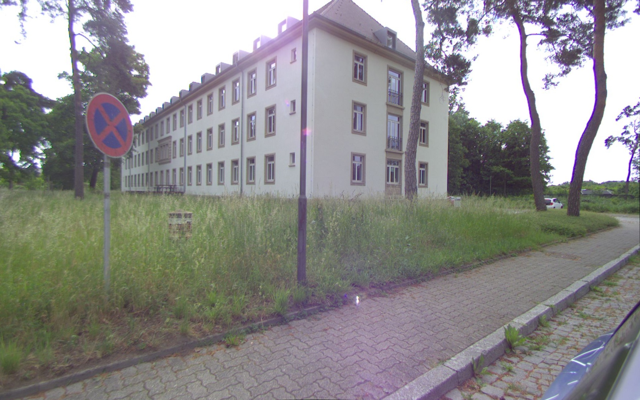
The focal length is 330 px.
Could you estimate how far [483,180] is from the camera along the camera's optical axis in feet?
253

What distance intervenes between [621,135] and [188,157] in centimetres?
7166

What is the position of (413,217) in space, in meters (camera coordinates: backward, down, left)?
(-7.15, 0.44, -2.12)

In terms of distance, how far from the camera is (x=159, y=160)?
47676 millimetres

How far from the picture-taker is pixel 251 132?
28.0m

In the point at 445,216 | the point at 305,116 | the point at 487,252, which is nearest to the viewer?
the point at 305,116

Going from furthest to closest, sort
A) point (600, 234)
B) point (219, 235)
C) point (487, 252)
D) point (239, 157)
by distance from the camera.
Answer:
point (239, 157) → point (600, 234) → point (487, 252) → point (219, 235)

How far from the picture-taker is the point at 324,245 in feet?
21.5

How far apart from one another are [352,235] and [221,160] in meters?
27.4

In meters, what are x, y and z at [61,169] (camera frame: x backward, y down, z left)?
(-41.77, -3.30, 32.13)

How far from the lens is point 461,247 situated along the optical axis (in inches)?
280

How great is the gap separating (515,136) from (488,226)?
6813 centimetres

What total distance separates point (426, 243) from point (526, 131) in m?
71.4

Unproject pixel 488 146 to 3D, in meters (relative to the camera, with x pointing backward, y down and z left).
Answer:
(-72.71, -10.44, -38.07)

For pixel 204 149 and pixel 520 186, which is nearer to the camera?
pixel 204 149

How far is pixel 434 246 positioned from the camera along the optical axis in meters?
6.93

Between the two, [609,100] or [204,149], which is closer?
[609,100]

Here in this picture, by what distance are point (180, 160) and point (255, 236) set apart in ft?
132

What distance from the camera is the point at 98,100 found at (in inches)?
123

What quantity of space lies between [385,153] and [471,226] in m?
18.1

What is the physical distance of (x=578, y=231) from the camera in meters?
11.5

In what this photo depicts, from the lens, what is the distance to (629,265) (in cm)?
751

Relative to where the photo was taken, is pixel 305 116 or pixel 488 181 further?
pixel 488 181
